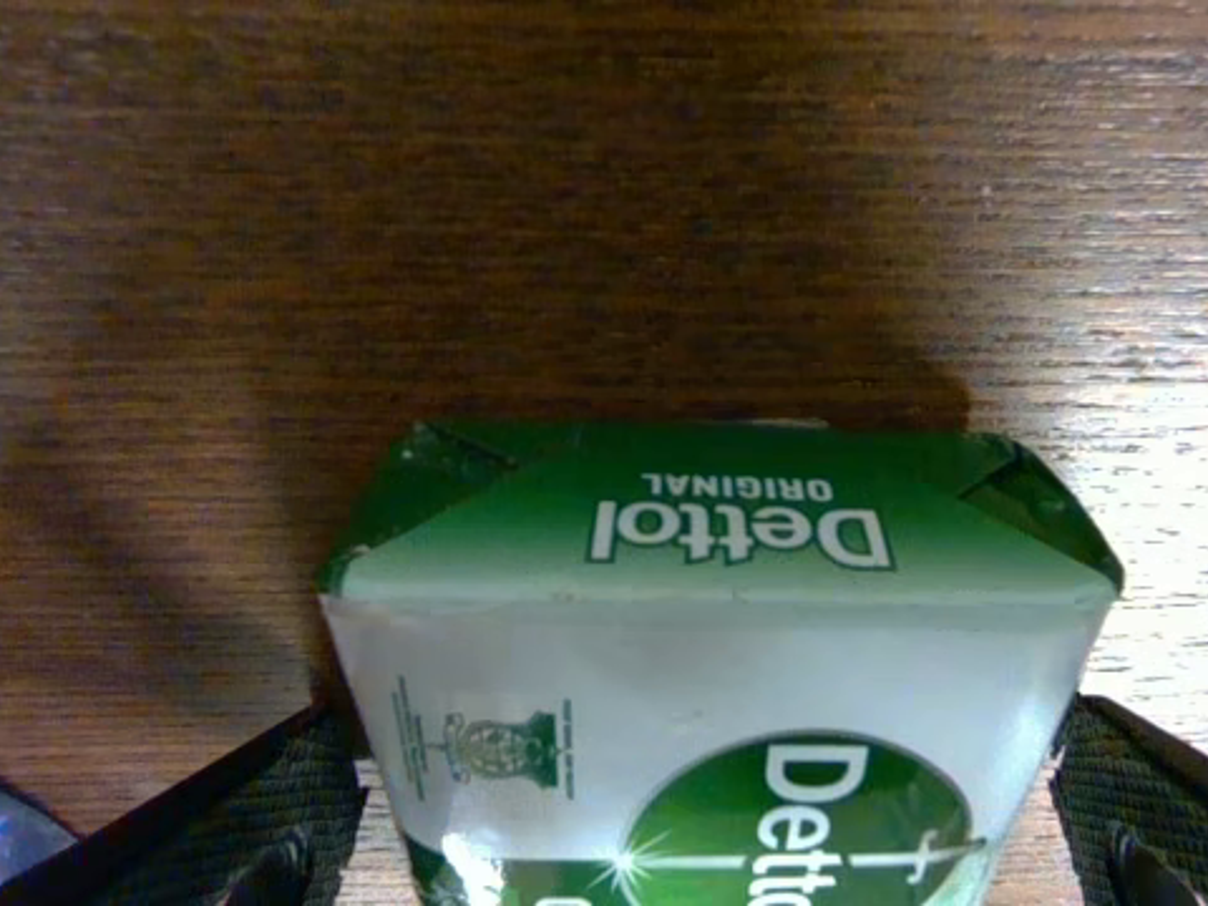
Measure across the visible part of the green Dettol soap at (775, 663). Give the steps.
True span ~ 5.2 cm
Edge pixels: (343, 663), (1083, 663)
Apparent span = 1083 - 343 = 740 px
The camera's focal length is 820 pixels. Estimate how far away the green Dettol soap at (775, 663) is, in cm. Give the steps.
Depth = focal length * true span / apparent span = 820 * 5.2 / 740 = 5.8 cm
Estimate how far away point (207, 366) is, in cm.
7.2
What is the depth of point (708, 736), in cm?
5.8
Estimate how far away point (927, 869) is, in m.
0.067
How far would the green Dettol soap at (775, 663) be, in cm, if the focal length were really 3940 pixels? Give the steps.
Depth = focal length * true span / apparent span = 3940 * 5.2 / 740 = 27.7 cm
